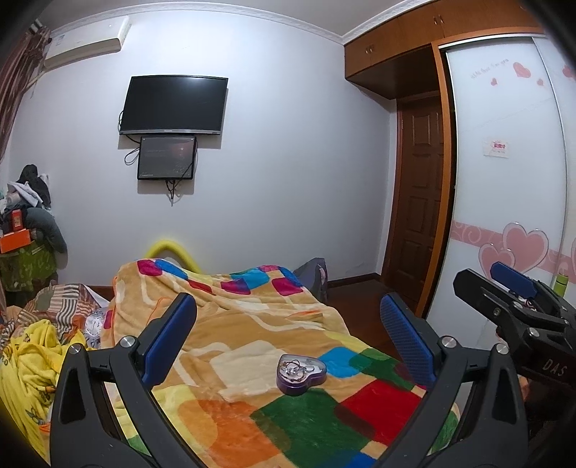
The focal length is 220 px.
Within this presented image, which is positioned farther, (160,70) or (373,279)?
(373,279)

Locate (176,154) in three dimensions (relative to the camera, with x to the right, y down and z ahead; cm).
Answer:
(-71.7, -50.0, 123.7)

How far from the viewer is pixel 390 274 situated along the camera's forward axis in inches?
85.21

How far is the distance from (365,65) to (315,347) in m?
2.01

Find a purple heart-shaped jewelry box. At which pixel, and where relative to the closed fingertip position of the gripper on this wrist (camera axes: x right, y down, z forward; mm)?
(300,374), offset (24, 237, 229)

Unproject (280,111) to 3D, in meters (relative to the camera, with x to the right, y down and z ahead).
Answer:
(-0.057, -0.930, 1.529)

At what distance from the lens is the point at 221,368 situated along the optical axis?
38.0 centimetres

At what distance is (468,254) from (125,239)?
2.15m

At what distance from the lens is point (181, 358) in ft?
1.23

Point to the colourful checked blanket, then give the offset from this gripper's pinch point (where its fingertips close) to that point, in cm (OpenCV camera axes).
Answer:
(234, 324), offset (-13.5, 19.6, 38.2)

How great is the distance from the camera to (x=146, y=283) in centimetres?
64.2

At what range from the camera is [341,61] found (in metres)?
1.62

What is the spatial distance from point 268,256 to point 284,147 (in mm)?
852

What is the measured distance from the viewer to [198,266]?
4.944 ft

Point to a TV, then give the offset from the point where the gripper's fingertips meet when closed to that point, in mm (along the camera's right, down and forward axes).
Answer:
[174, 104], offset (-748, -874, 1014)

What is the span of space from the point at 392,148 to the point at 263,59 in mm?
1544

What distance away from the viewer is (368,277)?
7.578ft

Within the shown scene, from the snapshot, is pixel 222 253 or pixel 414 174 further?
pixel 414 174

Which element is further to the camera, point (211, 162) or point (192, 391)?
point (211, 162)

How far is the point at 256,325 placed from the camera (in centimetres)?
53.2
